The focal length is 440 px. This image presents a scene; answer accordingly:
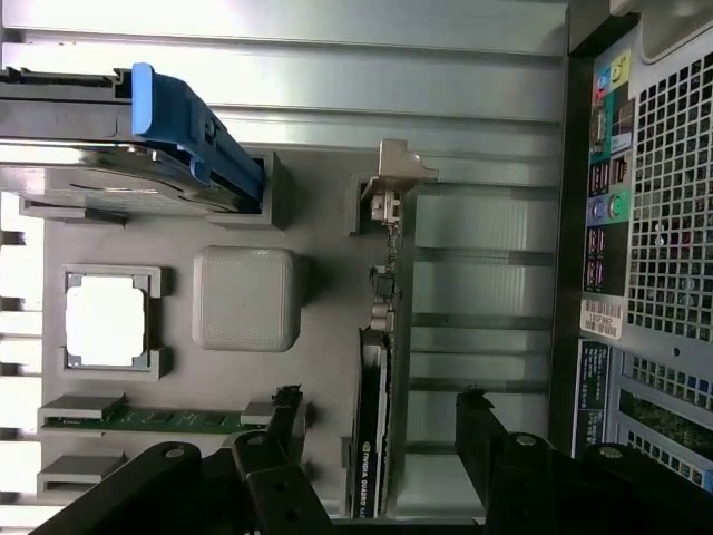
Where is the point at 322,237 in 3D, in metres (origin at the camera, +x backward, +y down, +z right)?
(-0.260, -0.021, -0.019)

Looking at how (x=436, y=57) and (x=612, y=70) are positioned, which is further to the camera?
(x=436, y=57)

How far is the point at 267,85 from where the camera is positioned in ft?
0.858

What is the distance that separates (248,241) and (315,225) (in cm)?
4.0

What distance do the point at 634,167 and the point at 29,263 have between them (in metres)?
0.340

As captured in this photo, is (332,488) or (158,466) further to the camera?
(332,488)

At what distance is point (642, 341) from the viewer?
19.9cm

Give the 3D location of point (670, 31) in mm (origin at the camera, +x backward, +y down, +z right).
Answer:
(-192, -107, 139)

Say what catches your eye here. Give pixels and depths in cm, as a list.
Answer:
- gpu (370, 446): 18.6 cm

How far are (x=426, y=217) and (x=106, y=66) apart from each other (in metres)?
0.213

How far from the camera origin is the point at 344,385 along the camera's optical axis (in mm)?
263

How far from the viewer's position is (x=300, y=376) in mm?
262

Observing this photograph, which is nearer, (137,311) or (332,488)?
(137,311)

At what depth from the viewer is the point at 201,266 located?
0.390 ft

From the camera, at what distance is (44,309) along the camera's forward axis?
0.842ft

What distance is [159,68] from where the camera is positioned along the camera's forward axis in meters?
0.261

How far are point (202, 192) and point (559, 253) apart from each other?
19.4 cm

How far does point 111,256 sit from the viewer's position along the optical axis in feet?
0.838
